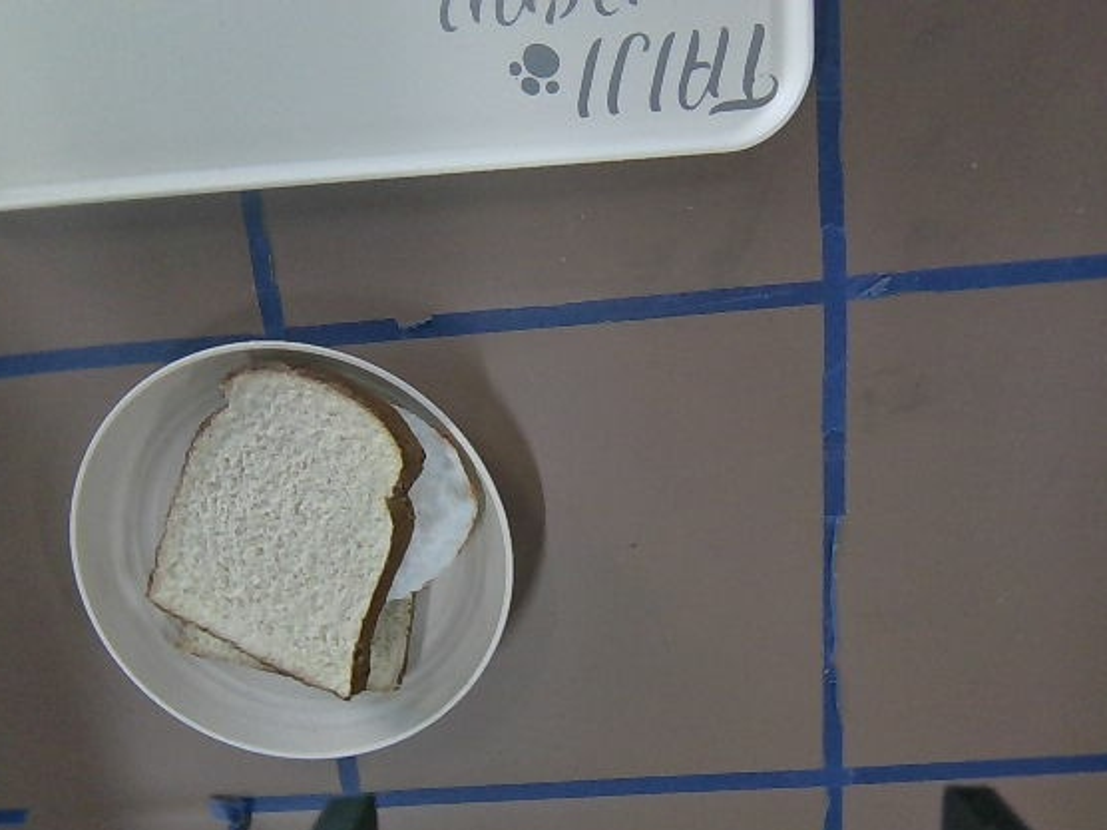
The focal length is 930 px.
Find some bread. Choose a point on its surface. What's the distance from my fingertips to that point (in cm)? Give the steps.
Where the fingertips would meet: pixel (653, 811), depth ≈ 16.0 cm
Bread: pixel (287, 536), depth ≈ 38.9 cm
Forward = object depth − fingertip depth = 38.9 − 16.0 = 22.9 cm
Right of the fingertips ≈ -13.7 cm
Down from the fingertips ≈ -3.3 cm
Distance = √(forward² + right² + down²) = √(22.9² + (-13.7)² + (-3.3)²) = 26.9 cm
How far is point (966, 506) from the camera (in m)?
0.415
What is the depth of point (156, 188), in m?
0.381
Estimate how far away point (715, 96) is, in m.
0.370
